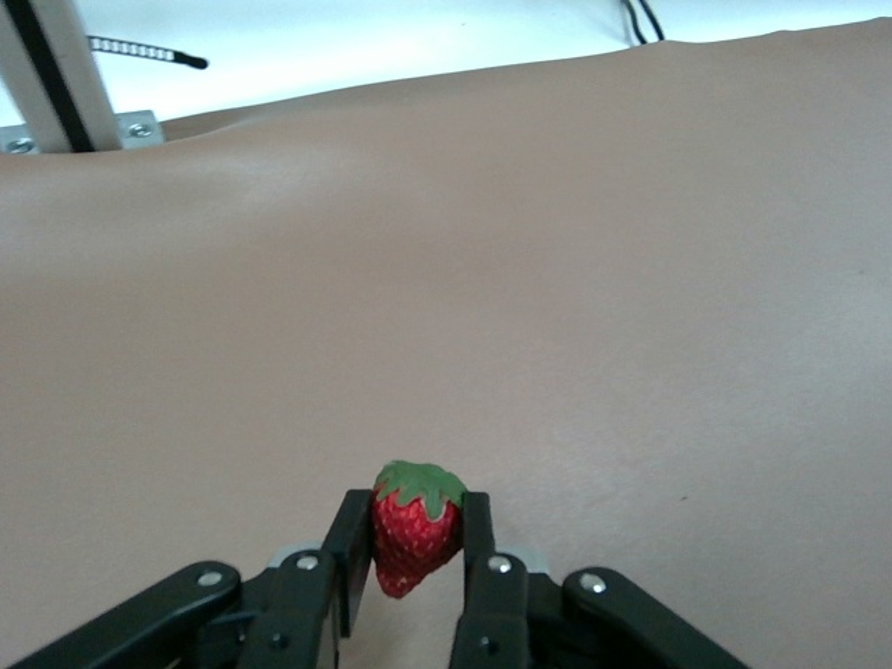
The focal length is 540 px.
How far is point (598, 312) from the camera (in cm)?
30.9
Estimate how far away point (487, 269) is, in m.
0.311
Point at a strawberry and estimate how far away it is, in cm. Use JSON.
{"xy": [416, 508], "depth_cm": 14.3}
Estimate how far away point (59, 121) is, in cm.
28.1
